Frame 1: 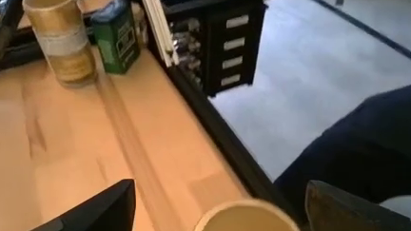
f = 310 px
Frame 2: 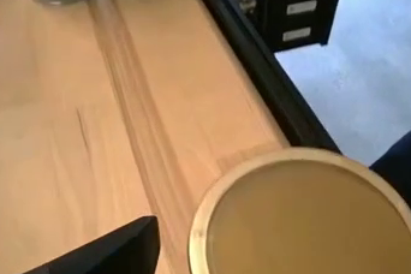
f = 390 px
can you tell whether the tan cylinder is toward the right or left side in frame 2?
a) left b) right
b)

